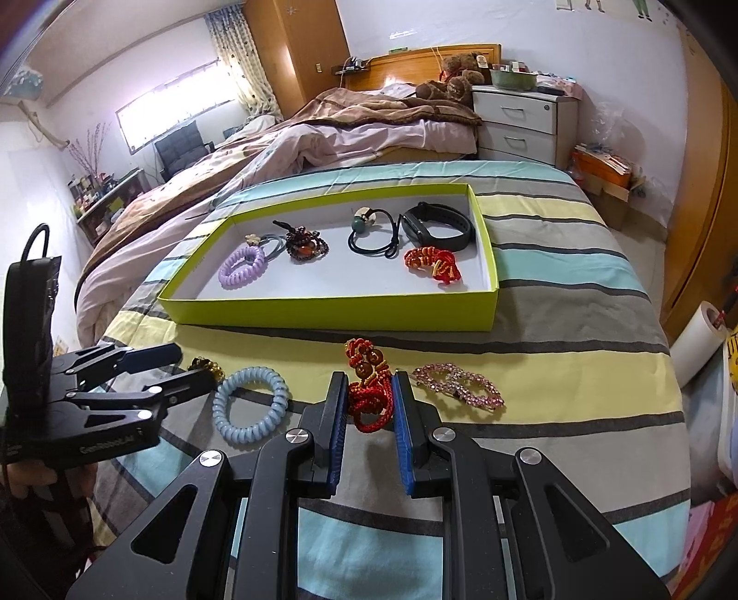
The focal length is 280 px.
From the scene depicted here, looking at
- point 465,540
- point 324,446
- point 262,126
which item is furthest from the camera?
point 262,126

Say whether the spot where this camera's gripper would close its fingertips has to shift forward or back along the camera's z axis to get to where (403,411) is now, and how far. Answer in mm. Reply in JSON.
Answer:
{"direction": "back", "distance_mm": 36}

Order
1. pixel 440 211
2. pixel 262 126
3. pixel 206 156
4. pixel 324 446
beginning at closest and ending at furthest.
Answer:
pixel 324 446 < pixel 440 211 < pixel 206 156 < pixel 262 126

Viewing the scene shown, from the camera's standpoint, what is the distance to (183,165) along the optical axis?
1939mm

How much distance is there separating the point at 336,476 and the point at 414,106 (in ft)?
4.79

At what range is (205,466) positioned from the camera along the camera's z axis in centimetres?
6.0

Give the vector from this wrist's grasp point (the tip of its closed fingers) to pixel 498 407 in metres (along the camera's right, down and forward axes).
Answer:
(0.068, 0.015, 0.002)

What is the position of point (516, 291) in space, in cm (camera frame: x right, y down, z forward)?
(10.4, -1.3, 17.8)

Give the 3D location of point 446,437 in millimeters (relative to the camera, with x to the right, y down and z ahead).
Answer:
(24, 38, 77)

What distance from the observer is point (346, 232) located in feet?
0.89

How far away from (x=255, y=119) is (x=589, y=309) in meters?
3.00

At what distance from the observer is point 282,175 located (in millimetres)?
754

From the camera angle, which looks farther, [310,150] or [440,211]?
[310,150]

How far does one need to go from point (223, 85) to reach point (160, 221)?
2481 mm

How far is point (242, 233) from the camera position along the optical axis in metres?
0.32

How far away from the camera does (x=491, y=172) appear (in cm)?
31.9

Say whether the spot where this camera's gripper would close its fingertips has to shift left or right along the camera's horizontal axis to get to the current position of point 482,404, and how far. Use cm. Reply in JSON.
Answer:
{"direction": "right", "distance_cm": 5.9}

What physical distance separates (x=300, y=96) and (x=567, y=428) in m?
2.61

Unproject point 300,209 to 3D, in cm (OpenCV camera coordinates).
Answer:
(-7.4, -11.1, 29.3)

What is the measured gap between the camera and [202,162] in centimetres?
150.7

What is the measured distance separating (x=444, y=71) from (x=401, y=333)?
5.474ft

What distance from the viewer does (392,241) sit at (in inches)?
9.28

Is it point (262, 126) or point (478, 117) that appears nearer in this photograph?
point (478, 117)

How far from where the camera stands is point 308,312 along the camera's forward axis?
177mm

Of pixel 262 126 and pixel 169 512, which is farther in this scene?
pixel 262 126

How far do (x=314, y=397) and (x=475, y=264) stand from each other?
0.15 m

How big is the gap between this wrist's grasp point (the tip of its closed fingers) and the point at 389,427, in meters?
0.03
